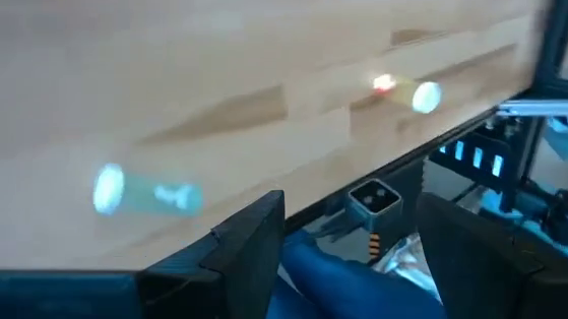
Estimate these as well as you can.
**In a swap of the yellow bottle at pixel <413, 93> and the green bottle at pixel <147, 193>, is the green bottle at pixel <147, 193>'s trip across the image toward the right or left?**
Right

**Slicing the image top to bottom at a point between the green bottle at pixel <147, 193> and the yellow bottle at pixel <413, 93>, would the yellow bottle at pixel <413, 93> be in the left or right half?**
Right

